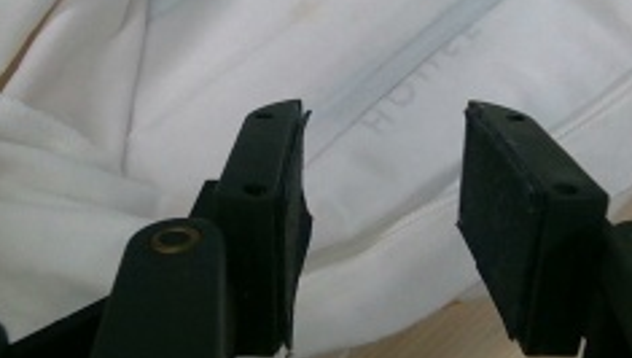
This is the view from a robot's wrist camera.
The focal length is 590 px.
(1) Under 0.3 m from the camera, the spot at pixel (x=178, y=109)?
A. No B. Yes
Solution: B. Yes
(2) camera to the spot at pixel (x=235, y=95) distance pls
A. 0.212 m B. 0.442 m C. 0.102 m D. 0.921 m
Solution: A. 0.212 m
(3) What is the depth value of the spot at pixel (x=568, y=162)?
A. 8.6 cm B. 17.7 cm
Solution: A. 8.6 cm
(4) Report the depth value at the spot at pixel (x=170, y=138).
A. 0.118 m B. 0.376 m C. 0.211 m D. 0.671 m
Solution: C. 0.211 m
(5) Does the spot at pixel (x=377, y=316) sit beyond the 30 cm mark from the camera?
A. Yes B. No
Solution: B. No
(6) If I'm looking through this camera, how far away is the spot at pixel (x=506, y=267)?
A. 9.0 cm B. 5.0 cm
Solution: A. 9.0 cm
